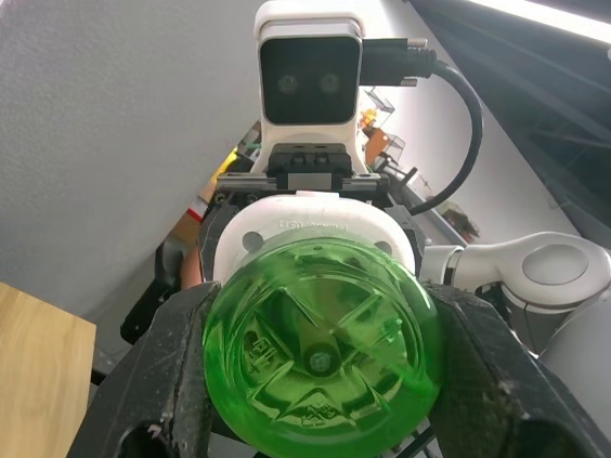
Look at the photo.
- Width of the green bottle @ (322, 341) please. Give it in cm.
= 4.4
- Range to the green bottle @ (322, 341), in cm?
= 8.2
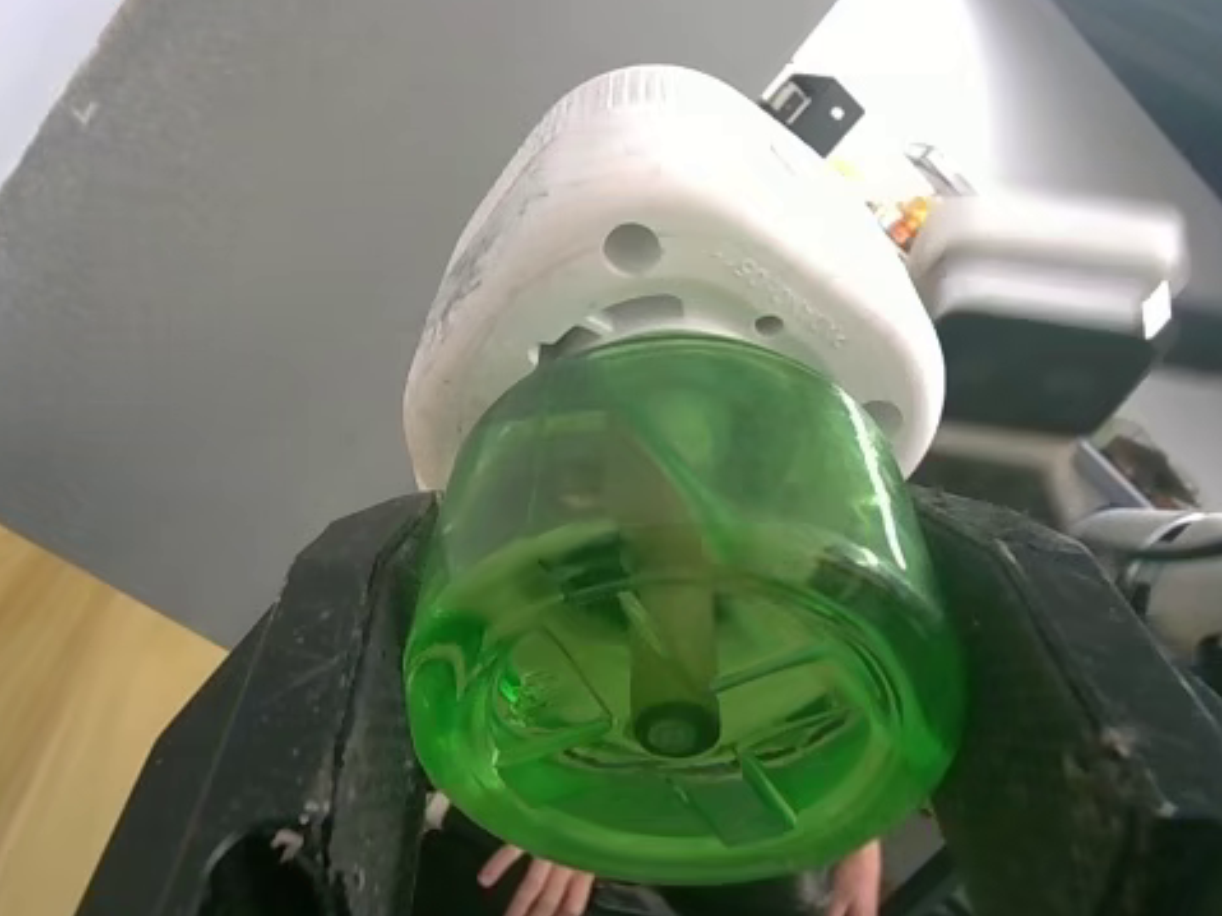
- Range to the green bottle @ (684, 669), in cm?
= 7.7
